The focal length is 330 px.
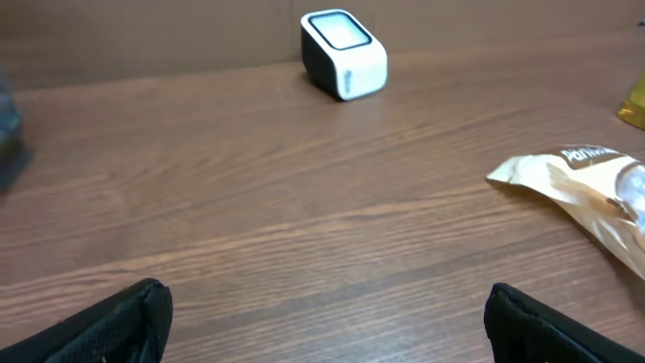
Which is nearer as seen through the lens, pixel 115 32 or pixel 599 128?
pixel 599 128

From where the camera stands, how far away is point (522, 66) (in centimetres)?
56.8

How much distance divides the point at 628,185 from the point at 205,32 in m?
0.564

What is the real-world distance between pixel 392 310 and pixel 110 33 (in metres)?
0.545

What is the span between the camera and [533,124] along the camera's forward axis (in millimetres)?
415

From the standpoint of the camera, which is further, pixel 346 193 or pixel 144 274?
pixel 346 193

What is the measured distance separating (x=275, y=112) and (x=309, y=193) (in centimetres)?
16.7

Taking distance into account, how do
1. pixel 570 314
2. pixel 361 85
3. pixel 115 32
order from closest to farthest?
1. pixel 570 314
2. pixel 361 85
3. pixel 115 32

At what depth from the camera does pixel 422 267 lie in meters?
0.252

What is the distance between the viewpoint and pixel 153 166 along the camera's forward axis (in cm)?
34.7

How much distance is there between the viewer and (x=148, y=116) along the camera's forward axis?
429 millimetres

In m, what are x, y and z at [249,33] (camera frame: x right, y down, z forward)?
(-0.122, -0.244, 0.536)

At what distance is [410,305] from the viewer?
0.228 meters

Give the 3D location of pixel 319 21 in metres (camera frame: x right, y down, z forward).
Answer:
(-0.005, -0.227, 0.461)

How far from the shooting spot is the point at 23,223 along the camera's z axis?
284 mm

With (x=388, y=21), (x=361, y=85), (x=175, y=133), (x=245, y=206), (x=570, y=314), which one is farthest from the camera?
(x=388, y=21)

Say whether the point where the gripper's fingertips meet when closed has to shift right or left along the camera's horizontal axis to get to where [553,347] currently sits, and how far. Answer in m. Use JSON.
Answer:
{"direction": "right", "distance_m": 0.049}

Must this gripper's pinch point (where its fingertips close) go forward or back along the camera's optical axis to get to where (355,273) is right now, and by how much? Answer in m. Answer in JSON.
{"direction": "forward", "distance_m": 0.152}

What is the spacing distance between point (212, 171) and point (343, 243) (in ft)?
0.533

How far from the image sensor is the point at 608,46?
650 millimetres

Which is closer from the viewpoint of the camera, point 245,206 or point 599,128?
point 245,206

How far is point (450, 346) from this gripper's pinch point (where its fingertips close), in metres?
0.156

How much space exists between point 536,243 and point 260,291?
0.227 metres

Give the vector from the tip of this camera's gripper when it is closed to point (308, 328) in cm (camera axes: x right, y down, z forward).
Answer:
(-0.9, 6.2, 12.0)

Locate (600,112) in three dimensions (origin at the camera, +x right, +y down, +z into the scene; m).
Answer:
(0.377, -0.095, 0.441)

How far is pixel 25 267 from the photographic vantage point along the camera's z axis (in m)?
0.250

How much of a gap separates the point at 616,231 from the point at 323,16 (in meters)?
0.419
